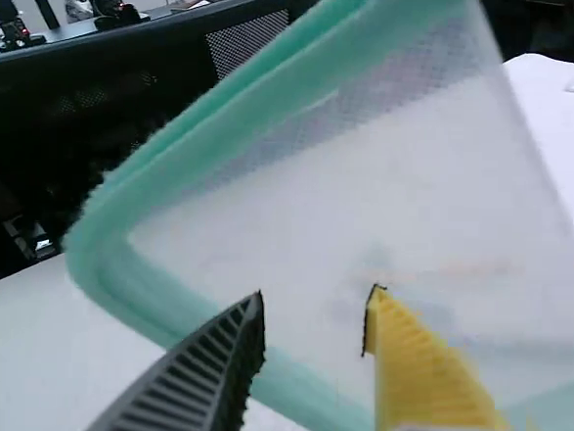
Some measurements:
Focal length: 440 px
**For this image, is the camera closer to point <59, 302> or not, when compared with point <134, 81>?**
Yes.

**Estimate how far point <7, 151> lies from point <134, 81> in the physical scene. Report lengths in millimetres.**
168 mm.

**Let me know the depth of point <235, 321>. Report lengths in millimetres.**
114 mm.

